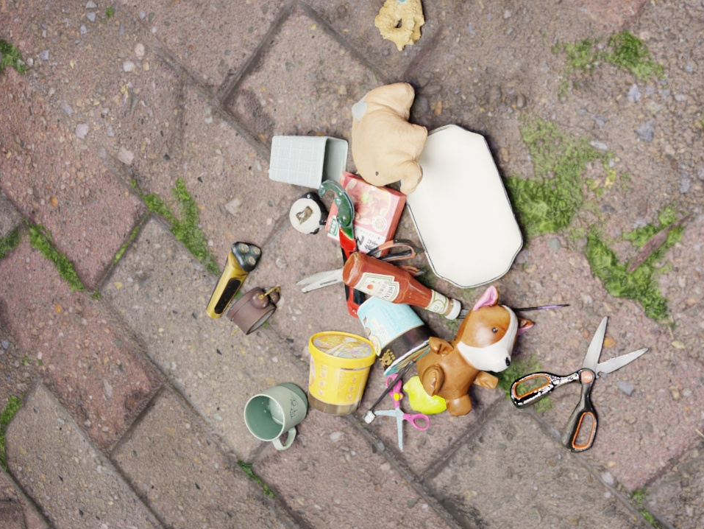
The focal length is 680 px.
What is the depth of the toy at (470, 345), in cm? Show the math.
Endpoints: (511, 308), (428, 395)
Physical size ≈ 19.1 cm
Size in pixels = √((511 − 428)² + (395 − 308)²) = 120 px
Distance = focal length × physical size / size in pixels = 680 × 19.1 / 120 = 108.2 cm
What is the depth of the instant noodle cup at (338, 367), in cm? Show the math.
Endpoints: (341, 331), (341, 415)
Physical size ≈ 14.6 cm
Size in pixels = 415 − 331 = 84 px
Distance = focal length × physical size / size in pixels = 680 × 14.6 / 84 = 118.2 cm
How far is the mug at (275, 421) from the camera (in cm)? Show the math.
Endpoints: (294, 383), (261, 440)
Physical size ≈ 12.0 cm
Size in pixels = √((294 − 261)² + (440 − 383)²) = 66 px
Distance = focal length × physical size / size in pixels = 680 × 12.0 / 66 = 123.6 cm
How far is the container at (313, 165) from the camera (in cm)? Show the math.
Endpoints: (269, 161), (346, 161)
Physical size ≈ 13.5 cm
Size in pixels = 346 − 269 = 77 px
Distance = focal length × physical size / size in pixels = 680 × 13.5 / 77 = 119.2 cm
